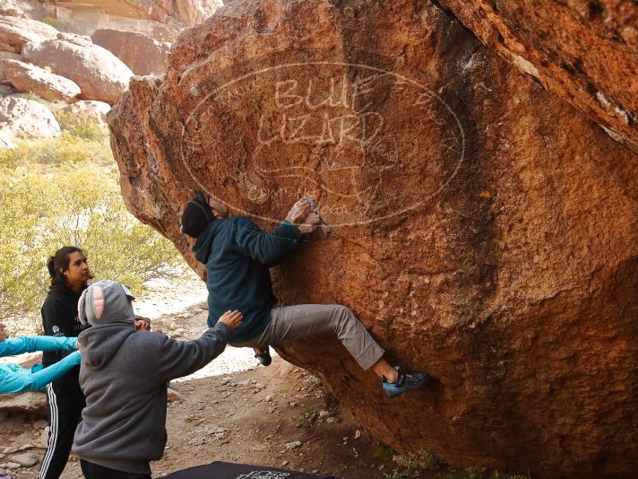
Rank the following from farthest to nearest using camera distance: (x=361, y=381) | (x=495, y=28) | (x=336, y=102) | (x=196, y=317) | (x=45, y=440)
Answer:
1. (x=196, y=317)
2. (x=45, y=440)
3. (x=361, y=381)
4. (x=336, y=102)
5. (x=495, y=28)

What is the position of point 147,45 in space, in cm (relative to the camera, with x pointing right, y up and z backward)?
(-718, 812, -2474)

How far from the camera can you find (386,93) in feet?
9.83

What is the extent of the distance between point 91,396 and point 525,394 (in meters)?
2.26

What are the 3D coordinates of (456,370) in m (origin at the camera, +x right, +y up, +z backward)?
(0.78, -0.75, -3.35)

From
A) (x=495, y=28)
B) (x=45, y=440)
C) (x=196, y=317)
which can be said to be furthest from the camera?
(x=196, y=317)

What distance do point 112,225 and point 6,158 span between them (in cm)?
506

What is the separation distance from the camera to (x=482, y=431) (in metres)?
3.59

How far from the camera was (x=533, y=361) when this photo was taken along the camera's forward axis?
10.3 feet

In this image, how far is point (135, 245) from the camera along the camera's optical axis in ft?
30.3

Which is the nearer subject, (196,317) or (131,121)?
(131,121)

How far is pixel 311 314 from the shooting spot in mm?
3372

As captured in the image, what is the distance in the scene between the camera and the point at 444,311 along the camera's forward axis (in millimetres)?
3151

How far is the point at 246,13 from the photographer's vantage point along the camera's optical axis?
3.30 meters

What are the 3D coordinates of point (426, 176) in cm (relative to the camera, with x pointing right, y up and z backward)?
(55, 33, -303)

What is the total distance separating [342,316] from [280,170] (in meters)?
0.92

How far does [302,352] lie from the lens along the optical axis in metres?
4.03

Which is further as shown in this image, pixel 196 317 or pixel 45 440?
pixel 196 317

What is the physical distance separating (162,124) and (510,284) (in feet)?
7.66

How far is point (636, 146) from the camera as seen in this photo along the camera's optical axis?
2.46 m

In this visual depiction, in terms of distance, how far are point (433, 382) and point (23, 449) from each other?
3.63 m

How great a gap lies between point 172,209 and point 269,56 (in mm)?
1537

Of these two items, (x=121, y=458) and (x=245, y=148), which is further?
(x=245, y=148)
